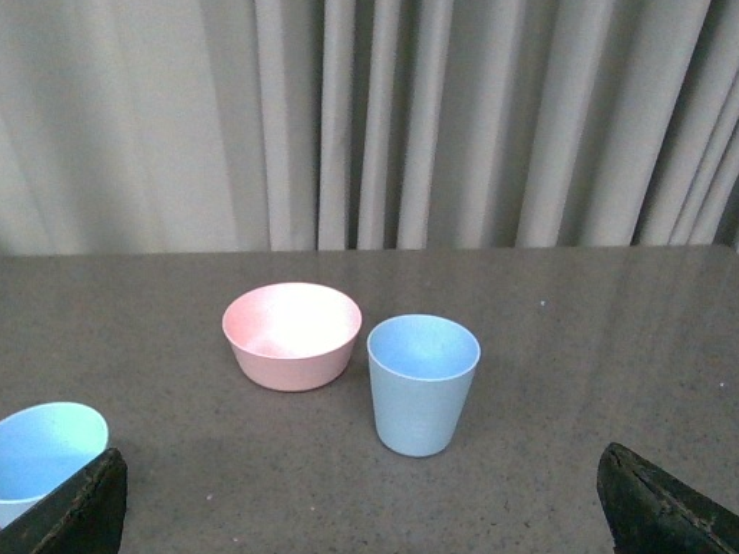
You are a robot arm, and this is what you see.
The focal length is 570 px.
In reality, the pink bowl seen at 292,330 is 11.3 centimetres wide.
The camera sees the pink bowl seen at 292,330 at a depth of 55.4 centimetres.
